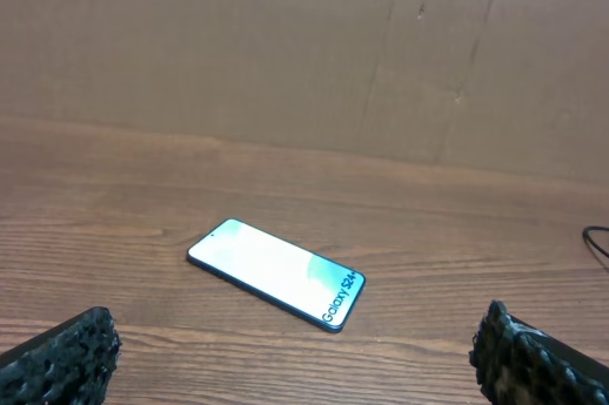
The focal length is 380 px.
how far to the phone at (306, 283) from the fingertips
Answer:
About 25.1cm from the phone.
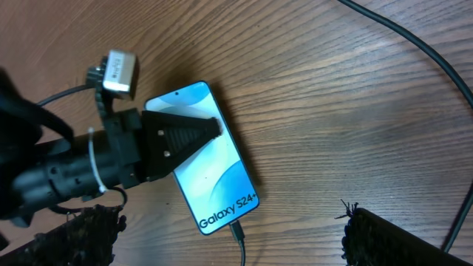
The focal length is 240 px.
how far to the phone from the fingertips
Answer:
About 16.9cm from the phone.
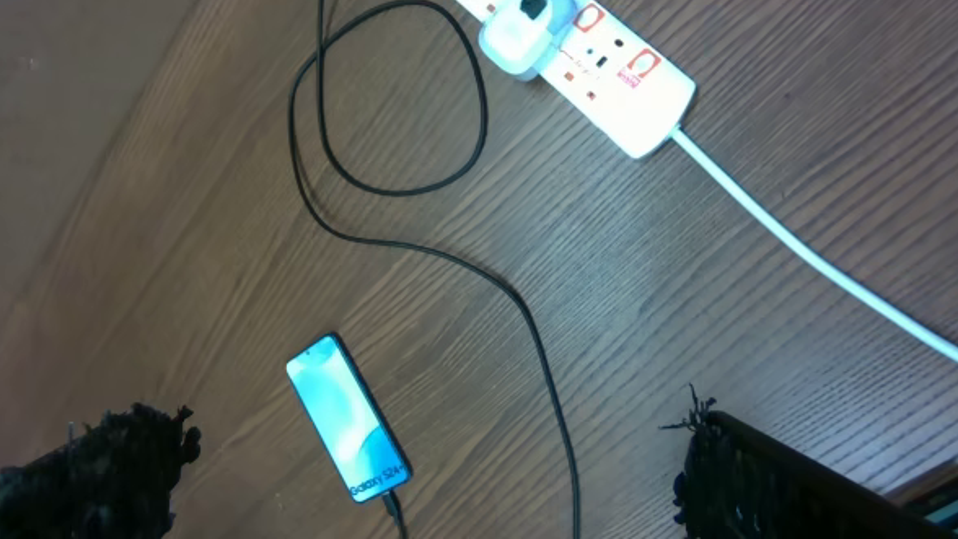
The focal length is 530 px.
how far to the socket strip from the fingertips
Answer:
About 34.7cm from the socket strip.
